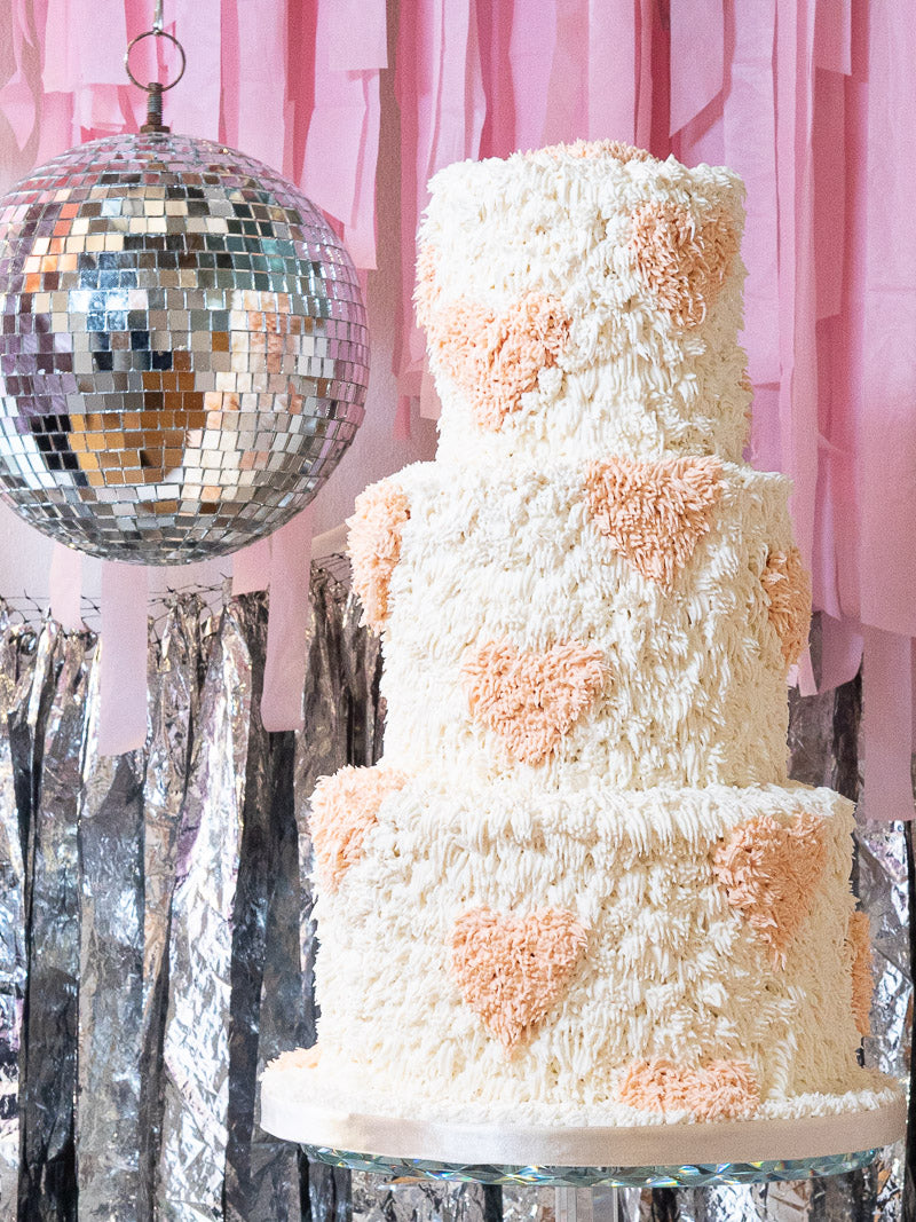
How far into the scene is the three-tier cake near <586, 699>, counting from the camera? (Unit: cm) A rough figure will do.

That's 122 centimetres.

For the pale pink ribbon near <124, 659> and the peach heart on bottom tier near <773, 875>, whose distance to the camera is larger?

The pale pink ribbon is further away.

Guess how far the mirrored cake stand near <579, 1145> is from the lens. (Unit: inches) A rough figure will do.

45 inches from the camera.

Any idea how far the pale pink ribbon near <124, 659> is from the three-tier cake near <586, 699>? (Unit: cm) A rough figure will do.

roughly 52 centimetres

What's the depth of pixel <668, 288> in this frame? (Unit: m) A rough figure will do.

Somewhere near 1.26 metres.

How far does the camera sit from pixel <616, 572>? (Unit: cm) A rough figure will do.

Estimated at 123 centimetres.

